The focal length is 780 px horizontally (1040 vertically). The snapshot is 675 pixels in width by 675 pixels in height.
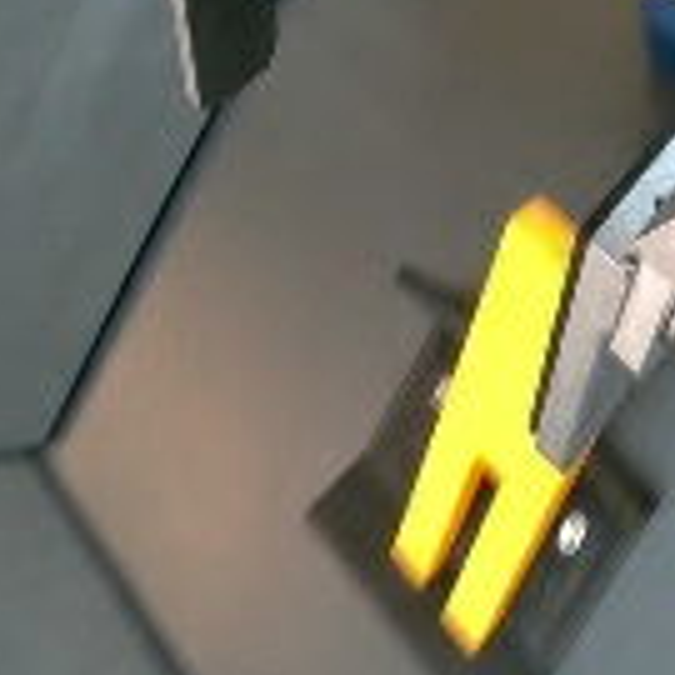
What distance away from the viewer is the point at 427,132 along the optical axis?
39.8 cm

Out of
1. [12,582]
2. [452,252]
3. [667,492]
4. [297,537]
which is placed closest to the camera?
[667,492]

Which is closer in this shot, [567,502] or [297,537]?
[567,502]

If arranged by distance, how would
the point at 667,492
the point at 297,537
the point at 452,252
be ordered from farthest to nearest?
the point at 297,537, the point at 452,252, the point at 667,492

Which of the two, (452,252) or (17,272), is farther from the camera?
(17,272)

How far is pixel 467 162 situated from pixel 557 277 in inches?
5.55

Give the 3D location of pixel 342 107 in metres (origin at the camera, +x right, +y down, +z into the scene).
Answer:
(0.003, -0.092, 0.419)

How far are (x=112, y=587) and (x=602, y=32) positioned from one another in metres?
0.35

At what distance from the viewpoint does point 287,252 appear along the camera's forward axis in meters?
0.43

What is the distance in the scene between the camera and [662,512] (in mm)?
339

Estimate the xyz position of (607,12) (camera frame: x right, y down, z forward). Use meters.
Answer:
(0.125, -0.113, 0.363)

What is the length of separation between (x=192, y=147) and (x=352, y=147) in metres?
0.10

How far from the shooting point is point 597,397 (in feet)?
0.43

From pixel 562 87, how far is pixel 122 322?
0.27 m

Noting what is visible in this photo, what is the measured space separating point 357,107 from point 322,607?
198 millimetres

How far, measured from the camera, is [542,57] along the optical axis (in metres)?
0.38

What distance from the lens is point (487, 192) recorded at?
0.38m

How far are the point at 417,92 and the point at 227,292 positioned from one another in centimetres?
13.4

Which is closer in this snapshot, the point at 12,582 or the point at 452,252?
the point at 452,252

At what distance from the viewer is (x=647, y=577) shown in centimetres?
34.0

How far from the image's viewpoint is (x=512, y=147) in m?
0.38

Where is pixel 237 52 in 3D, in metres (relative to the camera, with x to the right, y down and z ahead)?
(-0.020, -0.043, 0.158)

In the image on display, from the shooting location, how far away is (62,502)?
487 mm
